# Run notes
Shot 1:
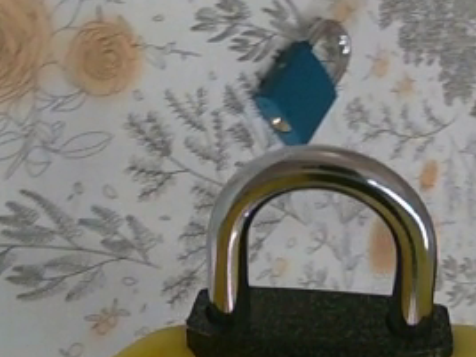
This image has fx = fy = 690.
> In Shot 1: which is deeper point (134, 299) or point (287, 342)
point (134, 299)
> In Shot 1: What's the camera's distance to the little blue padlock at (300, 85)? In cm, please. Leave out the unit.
30.7
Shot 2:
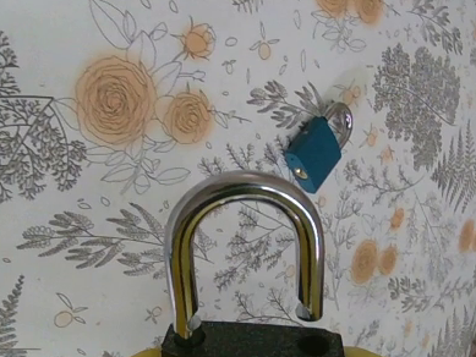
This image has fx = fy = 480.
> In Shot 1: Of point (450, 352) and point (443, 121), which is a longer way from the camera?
point (443, 121)
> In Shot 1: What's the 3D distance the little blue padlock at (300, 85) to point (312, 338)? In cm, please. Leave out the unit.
23.2
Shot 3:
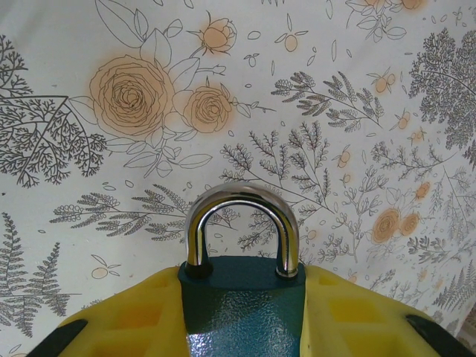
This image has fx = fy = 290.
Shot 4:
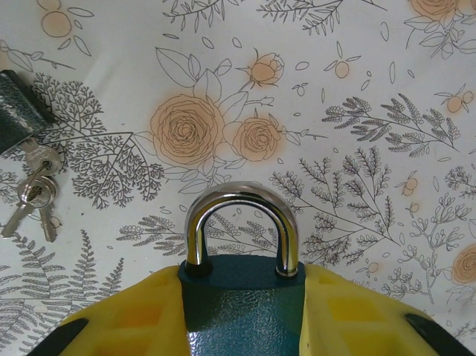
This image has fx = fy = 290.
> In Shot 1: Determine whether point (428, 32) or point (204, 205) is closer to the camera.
point (204, 205)
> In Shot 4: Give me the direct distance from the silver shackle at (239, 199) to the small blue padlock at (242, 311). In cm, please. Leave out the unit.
3.1
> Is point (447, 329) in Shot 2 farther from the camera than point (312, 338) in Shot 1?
Yes
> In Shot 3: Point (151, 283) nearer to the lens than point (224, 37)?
Yes
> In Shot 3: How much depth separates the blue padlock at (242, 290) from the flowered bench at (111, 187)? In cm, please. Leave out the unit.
8.0
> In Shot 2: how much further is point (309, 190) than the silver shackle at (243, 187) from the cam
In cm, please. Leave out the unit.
24.0
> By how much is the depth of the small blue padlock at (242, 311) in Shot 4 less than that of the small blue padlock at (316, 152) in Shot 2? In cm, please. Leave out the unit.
22.6
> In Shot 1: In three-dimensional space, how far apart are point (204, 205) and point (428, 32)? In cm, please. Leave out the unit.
19.6
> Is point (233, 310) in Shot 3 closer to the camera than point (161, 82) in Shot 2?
Yes
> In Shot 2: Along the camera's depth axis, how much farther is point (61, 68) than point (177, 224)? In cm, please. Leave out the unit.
12.5
